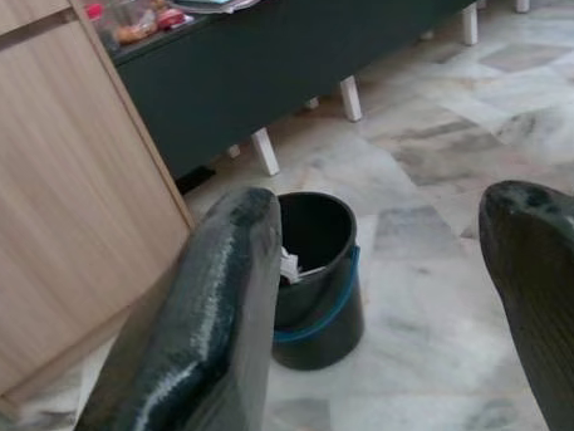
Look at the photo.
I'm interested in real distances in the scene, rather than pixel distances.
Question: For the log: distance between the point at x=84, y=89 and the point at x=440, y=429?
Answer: 0.910 metres.

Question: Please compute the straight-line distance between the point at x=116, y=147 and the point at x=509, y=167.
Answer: 1.002 metres.

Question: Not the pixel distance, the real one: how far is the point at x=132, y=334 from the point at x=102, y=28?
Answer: 1.320 metres.

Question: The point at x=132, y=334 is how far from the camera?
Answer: 0.063 metres.

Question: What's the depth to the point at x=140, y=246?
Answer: 1.197 metres.

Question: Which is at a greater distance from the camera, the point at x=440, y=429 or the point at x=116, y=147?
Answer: The point at x=116, y=147.

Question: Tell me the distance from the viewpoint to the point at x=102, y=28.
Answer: 1.236 metres.

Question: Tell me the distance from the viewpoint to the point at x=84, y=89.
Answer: 1.021 metres.

